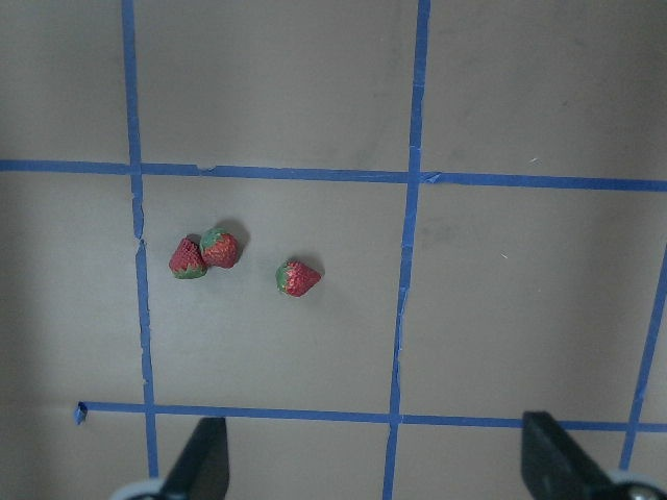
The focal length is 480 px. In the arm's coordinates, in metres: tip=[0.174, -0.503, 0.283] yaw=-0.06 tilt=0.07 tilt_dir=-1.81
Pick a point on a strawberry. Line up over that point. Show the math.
Strawberry: pixel (295, 278)
Going straight down, the gripper lands at: (355, 260)
Error right in the image ≈ -0.052 m
Error up in the image ≈ -0.010 m
Image right, in the arm's axes = (cos(yaw), sin(yaw)) = (cos(-0.06), sin(-0.06)) = (0.998, -0.060)
Image up, in the arm's axes = (-sin(yaw), cos(yaw)) = (0.060, 0.998)
Move = error right × image right + error up × image up = -0.052 × (0.998, -0.060) + (-0.010) × (0.060, 0.998) = (-0.052, -0.007) m
Target = tip + move = (0.174, -0.503) + (-0.052, -0.007) = (0.122, -0.510) m
Distance to move = √((-0.052)² + (-0.007)²) = 0.052 m
Lined up to begin with (within 0.02 m)? 0.052 ≥ 0.02, so no
